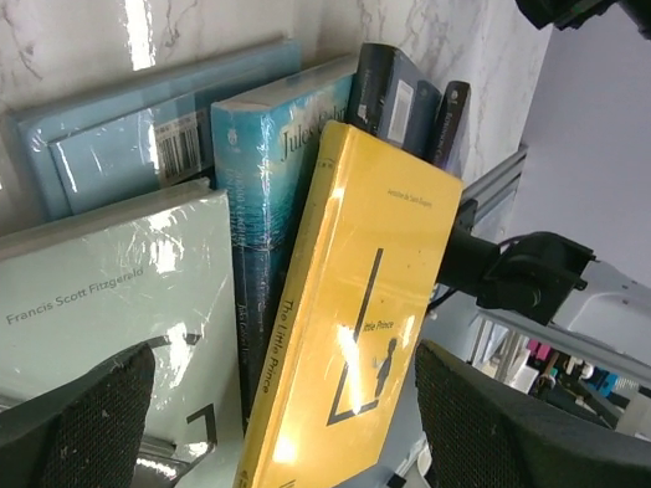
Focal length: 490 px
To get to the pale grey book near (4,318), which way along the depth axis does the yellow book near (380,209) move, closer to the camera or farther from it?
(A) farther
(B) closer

B

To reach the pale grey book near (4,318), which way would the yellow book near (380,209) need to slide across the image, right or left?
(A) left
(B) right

A

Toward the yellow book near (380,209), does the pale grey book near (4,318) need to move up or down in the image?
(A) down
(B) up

B

